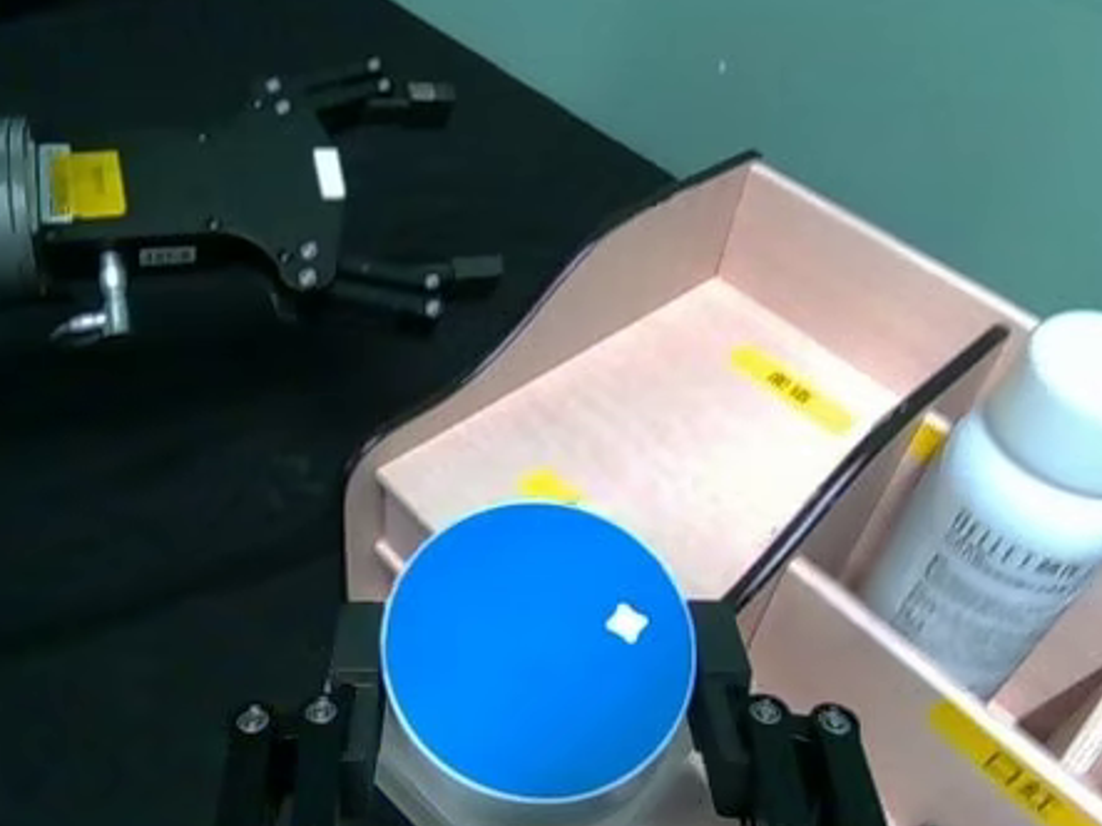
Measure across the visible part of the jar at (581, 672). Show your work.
True size: about 4.7 cm
Opposite edges: (381, 672), (695, 672)
Size in pixels = 695 - 381 = 314 px
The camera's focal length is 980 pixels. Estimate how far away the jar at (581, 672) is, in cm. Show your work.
Distance = focal length * true size / size in pixels = 980 * 4.7 / 314 = 14.7 cm
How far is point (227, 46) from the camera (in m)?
0.69
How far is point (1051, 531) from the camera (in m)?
0.22
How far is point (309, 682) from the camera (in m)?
0.34
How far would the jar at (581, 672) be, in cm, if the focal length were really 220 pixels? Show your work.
Distance = focal length * true size / size in pixels = 220 * 4.7 / 314 = 3.3 cm
